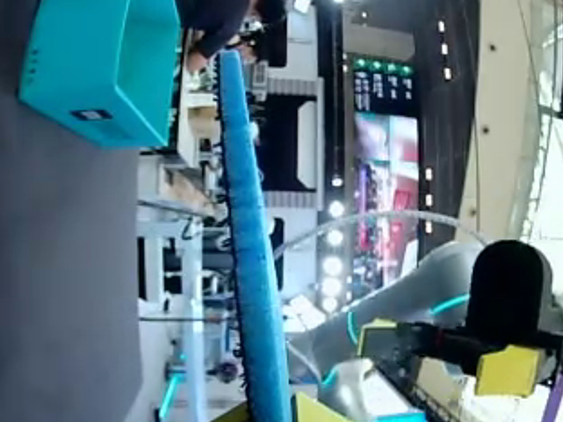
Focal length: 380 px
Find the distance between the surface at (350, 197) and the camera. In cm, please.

Its depth is about 677.7 centimeters.

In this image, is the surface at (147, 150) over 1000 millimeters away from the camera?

yes

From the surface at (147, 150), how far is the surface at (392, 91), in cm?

~558.2 centimeters

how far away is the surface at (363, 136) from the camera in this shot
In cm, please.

Approximately 674.6 centimeters.

